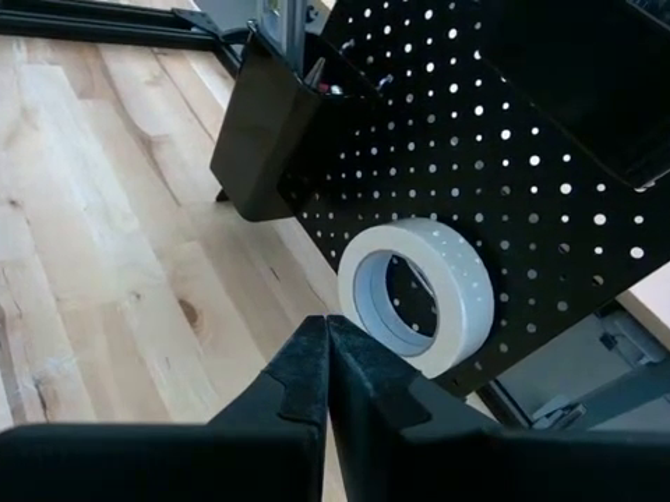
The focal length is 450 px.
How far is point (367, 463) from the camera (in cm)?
7.0
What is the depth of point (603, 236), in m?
0.255
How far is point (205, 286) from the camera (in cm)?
38.6
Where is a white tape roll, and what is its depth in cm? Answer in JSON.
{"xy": [440, 255], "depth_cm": 28.8}
